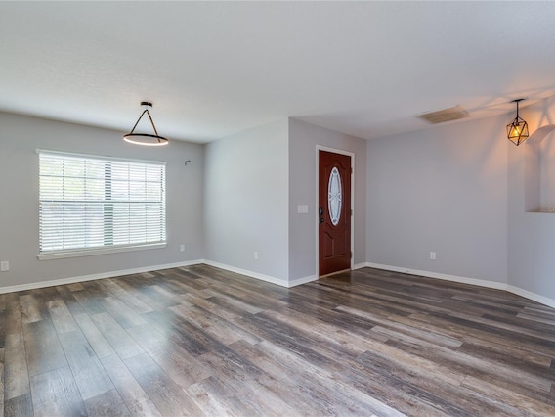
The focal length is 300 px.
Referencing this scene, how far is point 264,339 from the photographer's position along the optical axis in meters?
2.70

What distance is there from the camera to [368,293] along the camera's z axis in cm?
413

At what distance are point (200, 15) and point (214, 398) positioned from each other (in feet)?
8.34

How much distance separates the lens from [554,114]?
3576 mm

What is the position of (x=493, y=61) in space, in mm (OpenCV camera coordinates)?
(1942, -1321, 2700)

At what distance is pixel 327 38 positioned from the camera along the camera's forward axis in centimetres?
232

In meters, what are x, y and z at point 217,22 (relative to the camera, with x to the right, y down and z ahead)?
(-0.43, -1.33, 2.10)

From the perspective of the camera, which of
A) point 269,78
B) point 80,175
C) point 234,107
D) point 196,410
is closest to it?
point 196,410

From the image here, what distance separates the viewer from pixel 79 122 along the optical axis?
4575 mm

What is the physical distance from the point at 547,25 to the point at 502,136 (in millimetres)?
2478

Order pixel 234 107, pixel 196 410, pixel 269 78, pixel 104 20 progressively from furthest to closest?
1. pixel 234 107
2. pixel 269 78
3. pixel 104 20
4. pixel 196 410

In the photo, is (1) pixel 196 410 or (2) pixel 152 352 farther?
(2) pixel 152 352

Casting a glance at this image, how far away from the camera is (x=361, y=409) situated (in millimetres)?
1785

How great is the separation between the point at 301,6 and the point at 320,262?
3809 mm

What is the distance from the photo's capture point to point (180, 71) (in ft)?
9.44

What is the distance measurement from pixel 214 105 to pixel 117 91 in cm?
112

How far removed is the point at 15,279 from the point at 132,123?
9.28 feet

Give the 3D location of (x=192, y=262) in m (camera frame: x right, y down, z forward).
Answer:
(-1.78, 1.12, 6.08)

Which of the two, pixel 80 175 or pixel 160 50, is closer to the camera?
pixel 160 50

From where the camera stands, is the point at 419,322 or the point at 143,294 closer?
the point at 419,322

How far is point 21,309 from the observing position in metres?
3.40

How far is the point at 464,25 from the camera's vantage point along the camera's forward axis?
2170mm

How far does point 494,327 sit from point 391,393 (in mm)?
1774
